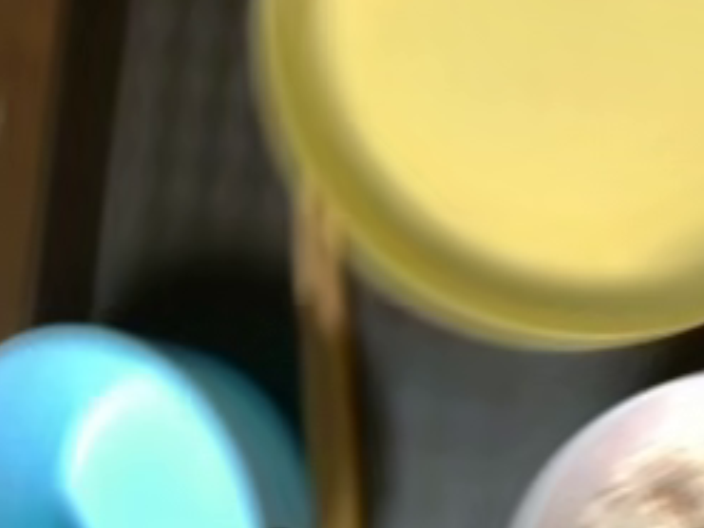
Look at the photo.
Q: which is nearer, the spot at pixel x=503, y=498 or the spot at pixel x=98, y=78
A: spot at pixel x=503, y=498
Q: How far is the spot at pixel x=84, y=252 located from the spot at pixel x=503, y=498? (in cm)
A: 16.2
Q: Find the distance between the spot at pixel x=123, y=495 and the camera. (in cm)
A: 32.1
